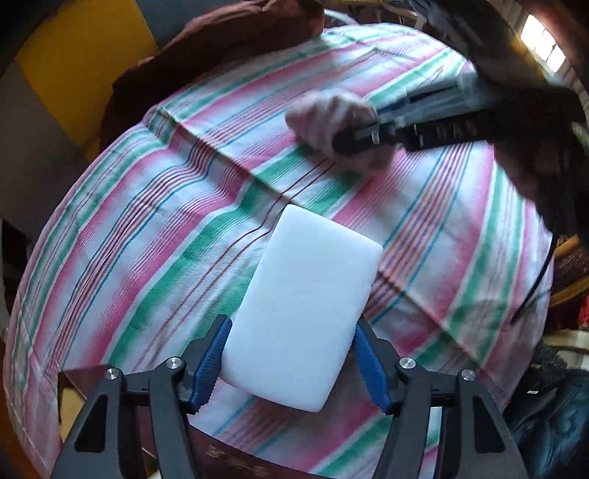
1. I'm about to grab the white sponge. How wide is it? [centimeters]
5.8
2. For the log: distance between the white sponge near (306, 302) and the sock near (324, 118)? [centimeters]
14.5
3. Which is at a greater distance from the camera, the sock or the white sponge?
sock
